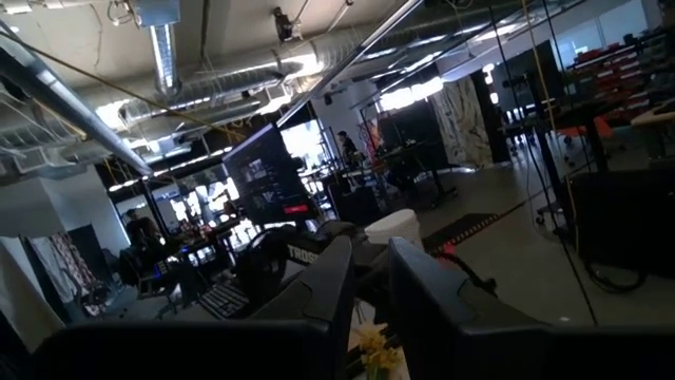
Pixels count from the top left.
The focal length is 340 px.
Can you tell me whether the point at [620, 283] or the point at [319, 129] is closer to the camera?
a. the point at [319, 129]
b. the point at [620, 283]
b. the point at [620, 283]
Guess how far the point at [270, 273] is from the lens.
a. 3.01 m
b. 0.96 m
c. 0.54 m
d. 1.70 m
c. 0.54 m
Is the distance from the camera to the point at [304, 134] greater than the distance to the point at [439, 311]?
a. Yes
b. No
a. Yes
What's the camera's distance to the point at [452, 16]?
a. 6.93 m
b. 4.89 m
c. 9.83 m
b. 4.89 m
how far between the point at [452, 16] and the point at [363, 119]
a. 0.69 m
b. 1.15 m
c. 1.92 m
c. 1.92 m
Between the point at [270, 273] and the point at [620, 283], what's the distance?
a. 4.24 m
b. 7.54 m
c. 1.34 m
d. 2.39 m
d. 2.39 m
